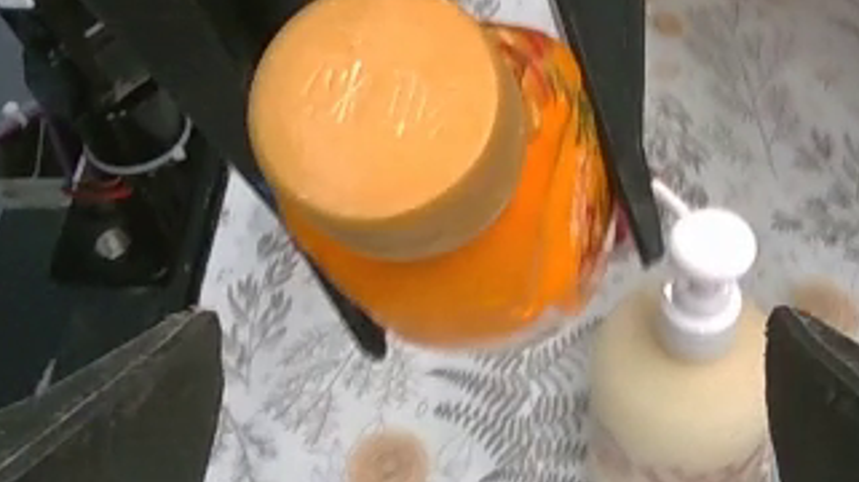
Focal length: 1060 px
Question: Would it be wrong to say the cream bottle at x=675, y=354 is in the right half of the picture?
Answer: no

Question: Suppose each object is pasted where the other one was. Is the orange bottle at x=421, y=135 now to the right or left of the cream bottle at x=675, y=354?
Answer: right

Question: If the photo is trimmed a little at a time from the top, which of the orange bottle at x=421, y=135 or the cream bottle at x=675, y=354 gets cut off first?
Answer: the orange bottle

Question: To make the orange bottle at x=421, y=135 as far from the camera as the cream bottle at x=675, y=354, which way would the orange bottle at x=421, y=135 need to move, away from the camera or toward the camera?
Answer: away from the camera

